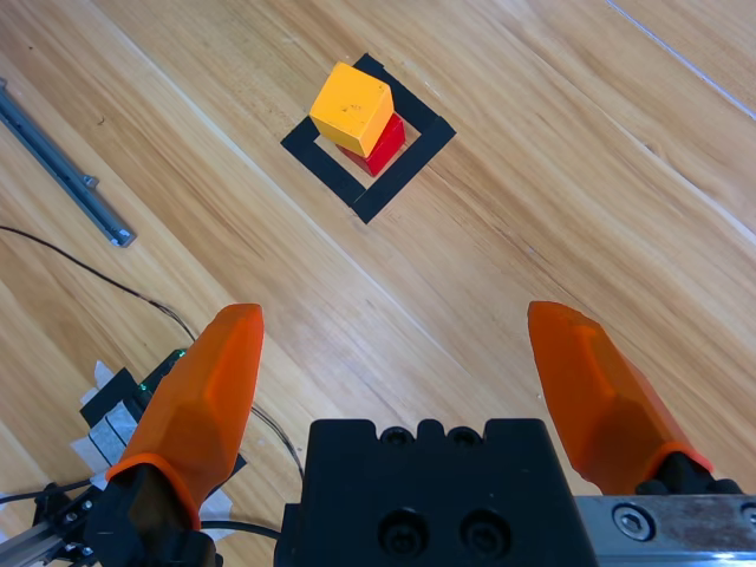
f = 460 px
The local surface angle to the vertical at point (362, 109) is 88 deg.
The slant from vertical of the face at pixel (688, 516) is 39 deg.
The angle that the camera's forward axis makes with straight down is 9 deg.
